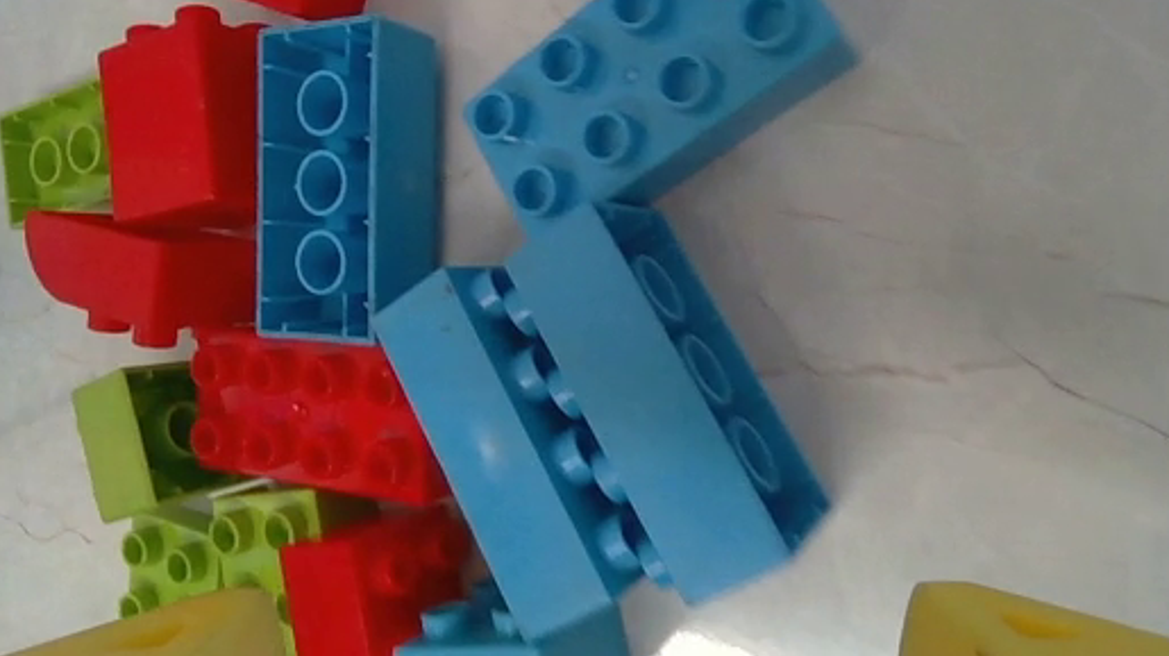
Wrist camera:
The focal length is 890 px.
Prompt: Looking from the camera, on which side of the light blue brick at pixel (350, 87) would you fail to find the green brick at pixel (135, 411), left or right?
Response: Right

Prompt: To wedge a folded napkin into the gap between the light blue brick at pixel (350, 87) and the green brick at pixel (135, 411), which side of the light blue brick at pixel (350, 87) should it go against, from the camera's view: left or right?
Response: Left

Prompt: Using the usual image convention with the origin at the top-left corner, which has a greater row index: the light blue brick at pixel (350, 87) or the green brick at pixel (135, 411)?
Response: The green brick

